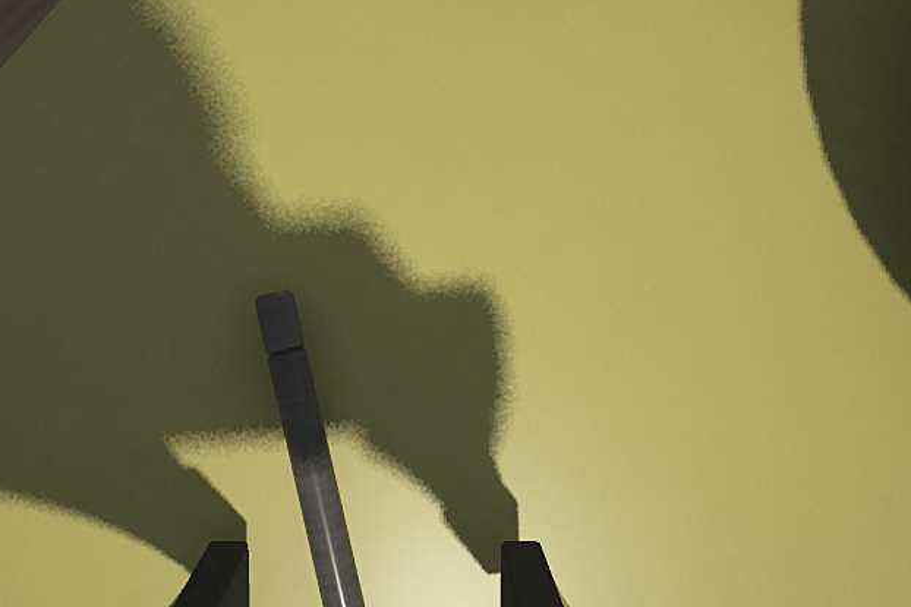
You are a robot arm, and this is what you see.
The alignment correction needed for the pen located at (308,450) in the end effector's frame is 1.3 centimetres to the left and 2.6 centimetres up.
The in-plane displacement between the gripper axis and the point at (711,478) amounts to 7.5 centimetres to the right and 1.3 centimetres up.
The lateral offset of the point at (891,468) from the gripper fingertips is 11.9 centimetres to the right.
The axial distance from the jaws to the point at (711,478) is 1.7 centimetres.
